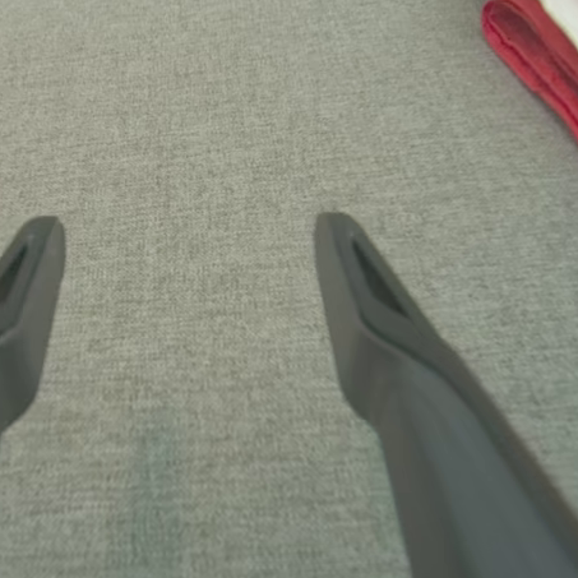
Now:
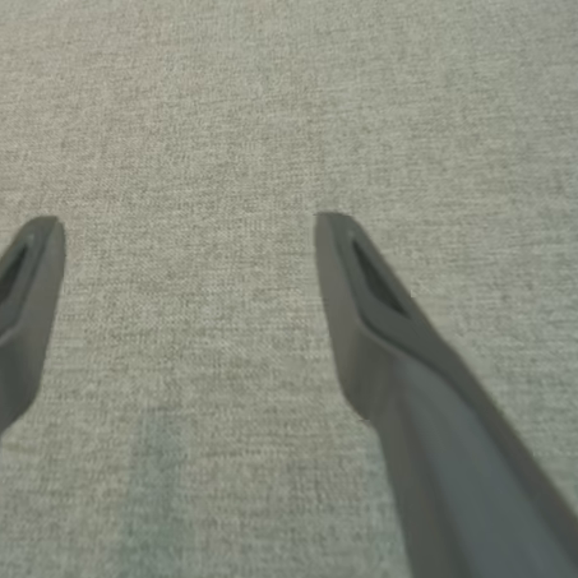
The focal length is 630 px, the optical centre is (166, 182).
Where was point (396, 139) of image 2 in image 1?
[239, 182]
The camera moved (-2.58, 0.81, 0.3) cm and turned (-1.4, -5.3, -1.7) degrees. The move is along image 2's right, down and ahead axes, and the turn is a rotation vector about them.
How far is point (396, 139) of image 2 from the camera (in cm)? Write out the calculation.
Match in image 1: (239, 182)
Lens distortion: small
Corrected for the turn = (239, 182) rotated by (1.4, 5.3, 1.7) degrees = (299, 170)
Shift in x = 299 - 396 = -97 px
Pixels from centre = 299 - 166 = 133 px
Depth = (focal length · move right - pixels from centre · move ahead) / shift = (630 · (-2.58) - 133 · 0.3) / (-97) = (-1625.4 - 39.9) / (-97) = -1665.3 / (-97) = 17.2 cm
